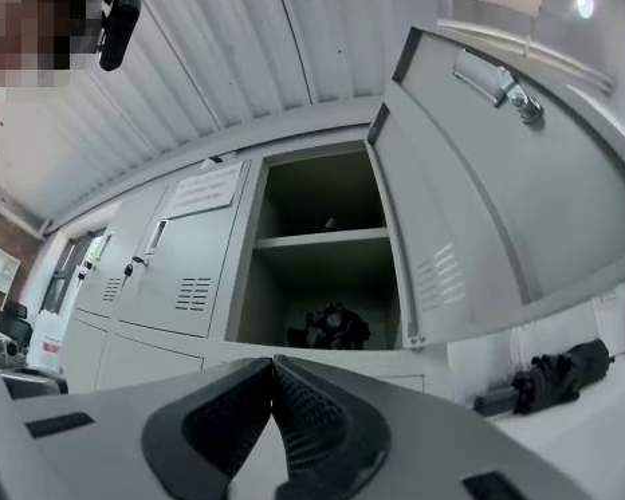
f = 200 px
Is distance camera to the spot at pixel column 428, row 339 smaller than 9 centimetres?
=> nope
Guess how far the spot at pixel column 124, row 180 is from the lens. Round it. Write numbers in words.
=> one hundred fifty-four centimetres
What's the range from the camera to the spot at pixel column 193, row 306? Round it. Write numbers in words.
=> thirty centimetres
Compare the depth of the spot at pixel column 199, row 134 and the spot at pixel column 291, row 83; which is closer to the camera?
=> the spot at pixel column 291, row 83
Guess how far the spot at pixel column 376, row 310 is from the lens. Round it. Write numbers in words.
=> sixty-four centimetres
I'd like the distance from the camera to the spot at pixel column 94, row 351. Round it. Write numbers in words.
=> twenty-seven centimetres
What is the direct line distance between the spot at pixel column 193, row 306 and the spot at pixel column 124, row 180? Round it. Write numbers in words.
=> two hundred thirty-four centimetres
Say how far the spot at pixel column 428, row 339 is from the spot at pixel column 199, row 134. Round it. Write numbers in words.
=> one hundred ninety-six centimetres
